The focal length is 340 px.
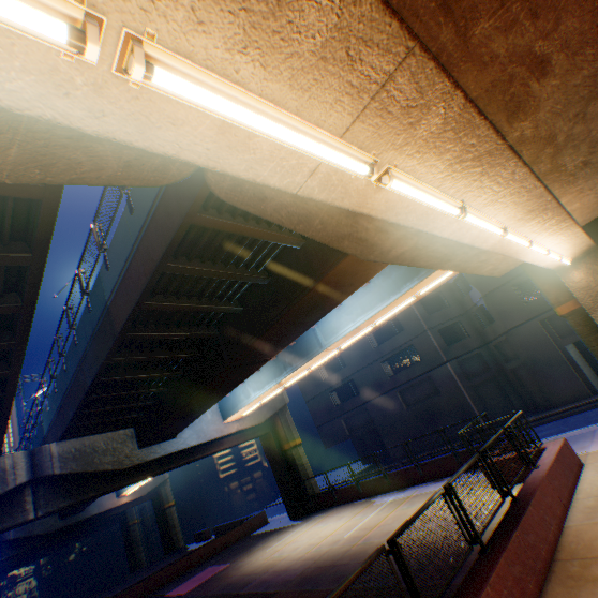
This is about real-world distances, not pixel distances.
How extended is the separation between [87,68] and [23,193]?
4772mm

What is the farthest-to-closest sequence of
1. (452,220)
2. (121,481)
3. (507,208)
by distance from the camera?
(121,481) → (507,208) → (452,220)

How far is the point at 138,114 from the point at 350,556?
14.8 meters

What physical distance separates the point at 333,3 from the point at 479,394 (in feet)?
98.1

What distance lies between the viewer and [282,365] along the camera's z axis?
18269mm

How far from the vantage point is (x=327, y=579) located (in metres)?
11.0

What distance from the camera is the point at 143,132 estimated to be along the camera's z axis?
2.29 m

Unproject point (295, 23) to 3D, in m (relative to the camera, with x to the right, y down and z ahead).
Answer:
(-0.02, -1.63, 2.11)

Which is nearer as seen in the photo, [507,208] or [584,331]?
[507,208]

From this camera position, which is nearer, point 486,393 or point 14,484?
point 14,484

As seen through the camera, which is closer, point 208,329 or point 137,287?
point 137,287

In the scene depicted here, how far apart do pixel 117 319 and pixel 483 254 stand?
11.1 metres

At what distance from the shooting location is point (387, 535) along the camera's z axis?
12.6 m

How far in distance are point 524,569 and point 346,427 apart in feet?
98.1

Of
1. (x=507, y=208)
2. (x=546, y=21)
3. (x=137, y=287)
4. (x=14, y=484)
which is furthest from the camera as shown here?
(x=14, y=484)

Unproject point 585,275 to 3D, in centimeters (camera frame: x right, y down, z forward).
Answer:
(1074, -83, 1295)

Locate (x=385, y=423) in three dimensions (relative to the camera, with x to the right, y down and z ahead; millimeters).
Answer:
(8038, 11725, 31518)

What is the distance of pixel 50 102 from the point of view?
194cm

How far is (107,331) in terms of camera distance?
10995 mm

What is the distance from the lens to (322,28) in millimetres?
2199

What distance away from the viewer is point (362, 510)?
17757mm

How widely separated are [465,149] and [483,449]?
25.6ft

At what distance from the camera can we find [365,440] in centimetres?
3825
